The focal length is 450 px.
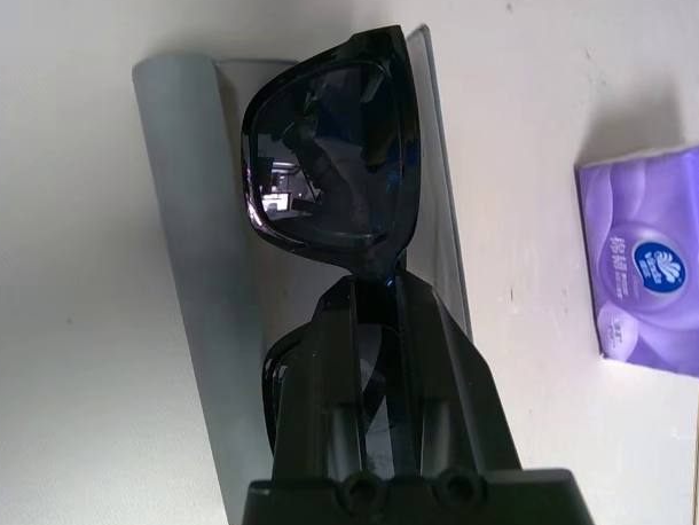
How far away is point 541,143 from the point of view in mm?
250

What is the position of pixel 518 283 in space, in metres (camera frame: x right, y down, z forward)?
(0.090, 0.011, 0.241)

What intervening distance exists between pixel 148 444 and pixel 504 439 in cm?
12.6

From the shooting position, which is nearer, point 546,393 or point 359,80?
point 359,80

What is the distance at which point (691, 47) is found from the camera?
33.1 centimetres

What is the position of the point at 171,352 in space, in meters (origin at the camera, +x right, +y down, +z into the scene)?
(-0.062, 0.031, 0.156)

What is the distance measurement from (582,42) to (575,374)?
19.7cm

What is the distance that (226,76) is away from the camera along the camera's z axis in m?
0.165

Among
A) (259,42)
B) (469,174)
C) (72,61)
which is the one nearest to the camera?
(72,61)

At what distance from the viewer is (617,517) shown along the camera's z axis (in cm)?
28.3

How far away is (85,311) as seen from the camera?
0.143 m

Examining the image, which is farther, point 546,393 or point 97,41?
point 546,393

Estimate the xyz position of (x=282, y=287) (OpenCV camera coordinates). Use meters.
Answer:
(-0.026, 0.010, 0.178)

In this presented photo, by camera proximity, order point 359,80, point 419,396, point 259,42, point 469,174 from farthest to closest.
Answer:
point 469,174 > point 259,42 > point 359,80 > point 419,396

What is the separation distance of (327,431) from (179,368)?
0.096 m

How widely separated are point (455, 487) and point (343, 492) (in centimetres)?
1.5

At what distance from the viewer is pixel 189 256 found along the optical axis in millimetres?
138

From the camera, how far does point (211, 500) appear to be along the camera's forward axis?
0.530 feet

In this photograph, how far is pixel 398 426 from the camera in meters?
0.111

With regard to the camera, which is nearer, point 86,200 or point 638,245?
point 86,200

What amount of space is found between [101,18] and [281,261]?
10.2cm

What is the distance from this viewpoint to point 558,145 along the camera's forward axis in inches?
10.14

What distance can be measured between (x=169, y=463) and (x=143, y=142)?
112 mm
